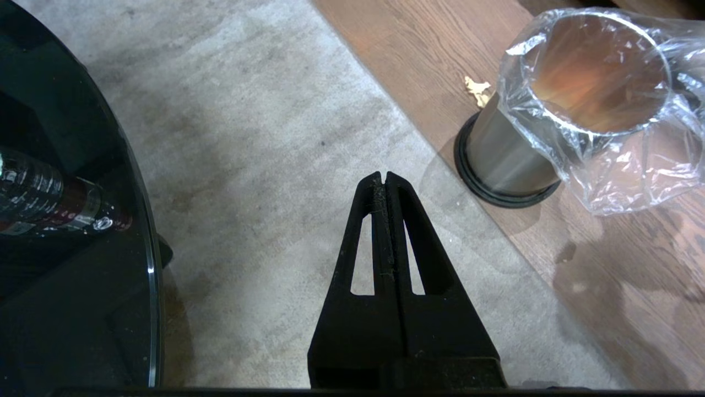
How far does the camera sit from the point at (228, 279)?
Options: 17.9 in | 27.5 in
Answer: 27.5 in
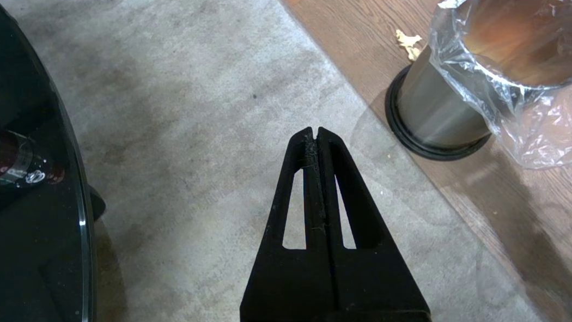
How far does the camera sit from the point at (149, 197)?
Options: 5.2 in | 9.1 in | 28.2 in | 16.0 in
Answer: 28.2 in
